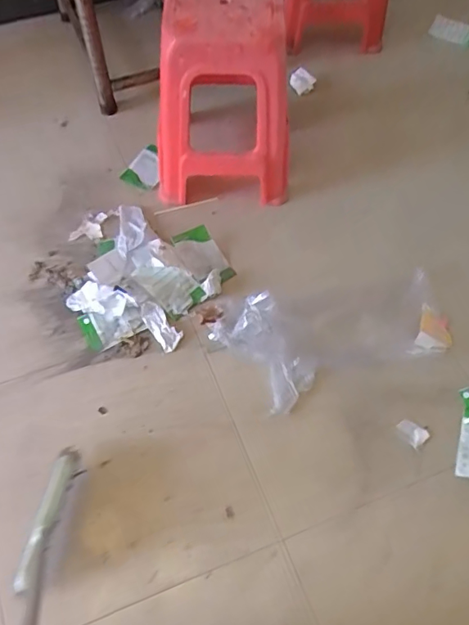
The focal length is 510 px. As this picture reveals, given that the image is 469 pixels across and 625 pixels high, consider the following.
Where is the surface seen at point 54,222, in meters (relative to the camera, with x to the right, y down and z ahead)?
(-0.516, -0.254, 1.477)

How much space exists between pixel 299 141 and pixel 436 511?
114.2 centimetres

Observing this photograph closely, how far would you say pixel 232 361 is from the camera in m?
1.25

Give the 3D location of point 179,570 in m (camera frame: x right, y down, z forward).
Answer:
(-0.116, 0.544, 1.027)

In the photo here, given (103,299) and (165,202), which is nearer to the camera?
(103,299)

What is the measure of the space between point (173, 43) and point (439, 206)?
813 mm

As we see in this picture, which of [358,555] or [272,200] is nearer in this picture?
[358,555]

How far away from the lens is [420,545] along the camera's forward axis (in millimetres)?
1085

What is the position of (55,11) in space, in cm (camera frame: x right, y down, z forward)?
(-64.0, -106.5, 190.3)

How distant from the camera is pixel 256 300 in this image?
1.16 meters

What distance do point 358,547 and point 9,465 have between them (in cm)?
82.4

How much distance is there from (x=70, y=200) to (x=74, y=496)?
853mm

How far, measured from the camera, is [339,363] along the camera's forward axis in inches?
49.38

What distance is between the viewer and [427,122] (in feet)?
5.76

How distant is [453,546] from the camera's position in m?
1.09

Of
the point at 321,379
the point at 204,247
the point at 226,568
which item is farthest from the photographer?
the point at 204,247

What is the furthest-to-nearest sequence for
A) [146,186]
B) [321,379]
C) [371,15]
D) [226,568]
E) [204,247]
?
[371,15] → [146,186] → [204,247] → [321,379] → [226,568]

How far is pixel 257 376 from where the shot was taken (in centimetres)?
123.2

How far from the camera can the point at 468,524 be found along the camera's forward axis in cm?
110.6

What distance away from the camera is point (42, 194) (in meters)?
1.49

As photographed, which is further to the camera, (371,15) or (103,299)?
(371,15)

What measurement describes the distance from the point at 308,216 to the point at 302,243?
104mm

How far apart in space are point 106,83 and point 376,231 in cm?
93.3
